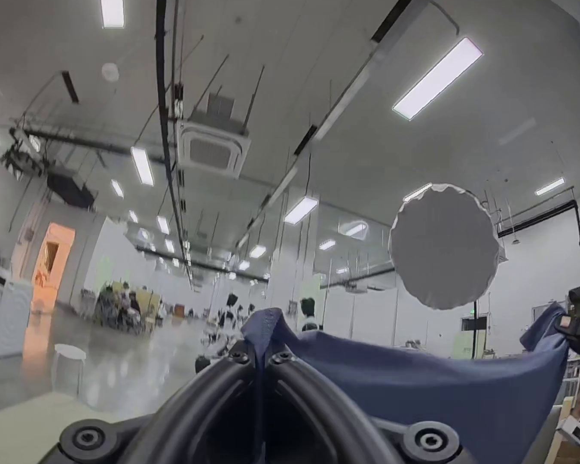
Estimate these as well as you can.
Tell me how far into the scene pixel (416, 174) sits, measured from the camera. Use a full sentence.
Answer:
The estimated depth of pixel (416, 174) from the camera is 6.08 m.
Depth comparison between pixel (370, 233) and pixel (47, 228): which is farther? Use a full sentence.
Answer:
Of pixel (370, 233) and pixel (47, 228), the camera is farther from pixel (370, 233).
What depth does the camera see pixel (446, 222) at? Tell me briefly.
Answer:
The camera is separated from pixel (446, 222) by 1.36 m.
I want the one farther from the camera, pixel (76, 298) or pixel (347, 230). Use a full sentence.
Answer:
In terms of distance to the camera, between pixel (76, 298) and pixel (347, 230) the larger belongs to pixel (347, 230).
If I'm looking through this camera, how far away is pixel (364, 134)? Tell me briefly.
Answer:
The z-distance from the camera to pixel (364, 134) is 5.22 m.
